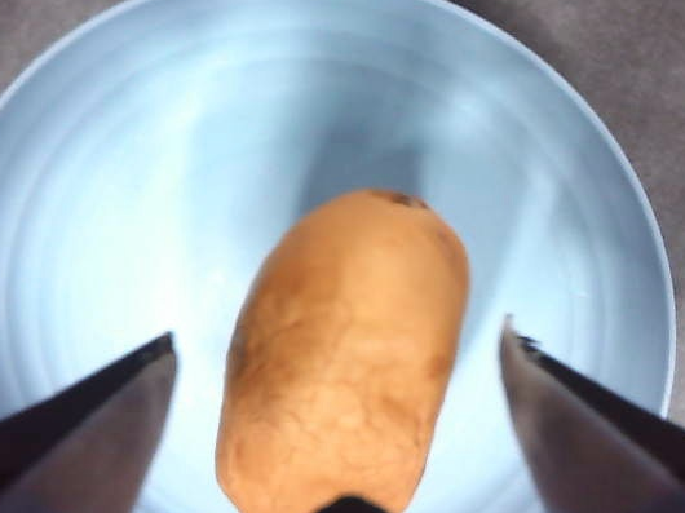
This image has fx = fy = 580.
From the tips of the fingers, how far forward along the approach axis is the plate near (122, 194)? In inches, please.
1.9

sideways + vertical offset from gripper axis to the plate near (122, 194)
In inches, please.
left 2.5 and up 0.9

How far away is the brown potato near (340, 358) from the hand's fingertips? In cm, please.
1.2

